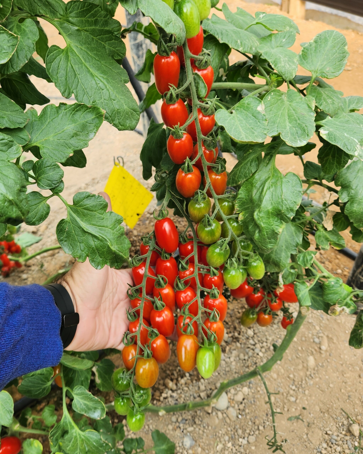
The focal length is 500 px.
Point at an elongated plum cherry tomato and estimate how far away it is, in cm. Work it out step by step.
Position in the image: (166, 71)
Edges: (163, 94), (173, 51)
Apparent size = √((173 - 163)² + (94 - 51)²) = 44 px
Real size ≈ 3.9 cm
Distance = focal length · real size / apparent size = 500 · 3.9 / 44 = 44.3 cm
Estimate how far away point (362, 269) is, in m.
0.767
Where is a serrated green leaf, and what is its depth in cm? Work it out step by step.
Position in the image: (268, 203)
Edges: (259, 250), (274, 154)
Apparent size = √((274 - 259)² + (250 - 154)²) = 97 px
Real size ≈ 9.2 cm
Distance = focal length · real size / apparent size = 500 · 9.2 / 97 = 47.4 cm
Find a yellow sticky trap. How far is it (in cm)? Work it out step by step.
Position in the image: (127, 195)
Edges: (114, 165), (138, 220)
Apparent size = √((138 - 114)² + (220 - 165)²) = 60 px
Real size ≈ 9.2 cm
Distance = focal length · real size / apparent size = 500 · 9.2 / 60 = 76.7 cm
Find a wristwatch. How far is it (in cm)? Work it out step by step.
Position in the image: (65, 312)
Edges: (57, 284), (71, 341)
Apparent size = √((71 - 57)² + (341 - 284)²) = 59 px
Real size ≈ 7.0 cm
Distance = focal length · real size / apparent size = 500 · 7.0 / 59 = 59.3 cm
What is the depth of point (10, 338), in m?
0.518
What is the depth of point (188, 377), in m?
0.744
